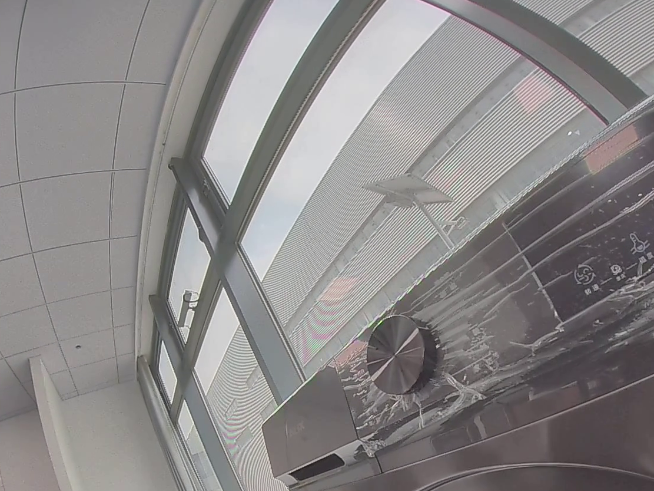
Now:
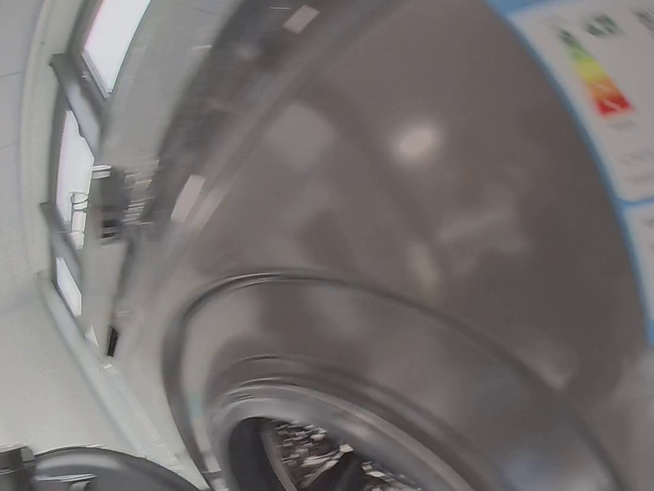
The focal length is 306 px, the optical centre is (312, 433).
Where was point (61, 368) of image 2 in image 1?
[148, 448]
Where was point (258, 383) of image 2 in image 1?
out of view
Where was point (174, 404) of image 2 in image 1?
out of view
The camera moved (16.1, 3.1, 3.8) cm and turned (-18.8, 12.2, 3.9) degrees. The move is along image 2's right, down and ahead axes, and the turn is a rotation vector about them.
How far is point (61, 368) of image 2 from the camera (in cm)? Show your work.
Match in image 1: (148, 448)
Lens distortion: too large to triangulate
Estimated depth ≈ 295.7 cm
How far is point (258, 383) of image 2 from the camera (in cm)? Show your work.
Match in image 1: out of view, so can't triangulate
Estimated depth ≈ 19.9 cm
